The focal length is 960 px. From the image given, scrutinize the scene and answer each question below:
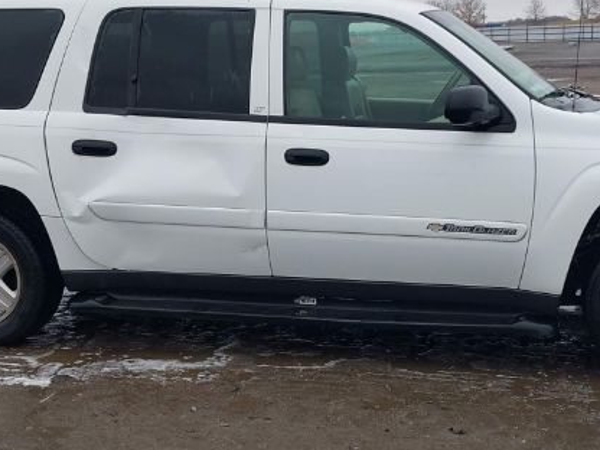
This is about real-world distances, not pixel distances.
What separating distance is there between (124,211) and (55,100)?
73cm

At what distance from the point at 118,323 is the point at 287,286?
57.0 inches

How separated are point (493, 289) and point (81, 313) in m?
2.24

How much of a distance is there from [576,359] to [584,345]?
0.28 m

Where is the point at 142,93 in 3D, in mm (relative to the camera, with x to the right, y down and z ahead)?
(-842, -706, 5155)

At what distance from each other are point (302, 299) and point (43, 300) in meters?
1.50

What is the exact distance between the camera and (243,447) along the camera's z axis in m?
4.22

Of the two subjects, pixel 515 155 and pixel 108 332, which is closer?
pixel 515 155

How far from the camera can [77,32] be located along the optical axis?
5.29m

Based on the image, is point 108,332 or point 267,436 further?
point 108,332

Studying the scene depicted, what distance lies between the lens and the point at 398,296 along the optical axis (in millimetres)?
4968

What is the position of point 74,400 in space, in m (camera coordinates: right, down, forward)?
(-1.10, 0.85, 4.79)

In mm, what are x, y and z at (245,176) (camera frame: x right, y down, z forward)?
(-277, -250, 4964)

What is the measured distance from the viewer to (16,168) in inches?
207

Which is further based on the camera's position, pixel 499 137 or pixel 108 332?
pixel 108 332

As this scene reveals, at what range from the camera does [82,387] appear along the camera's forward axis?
495 cm

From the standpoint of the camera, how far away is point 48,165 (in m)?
5.22

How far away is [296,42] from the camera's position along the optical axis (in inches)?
198

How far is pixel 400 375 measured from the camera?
16.4 ft

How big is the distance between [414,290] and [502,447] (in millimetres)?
1025

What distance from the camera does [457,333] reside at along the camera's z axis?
532 centimetres
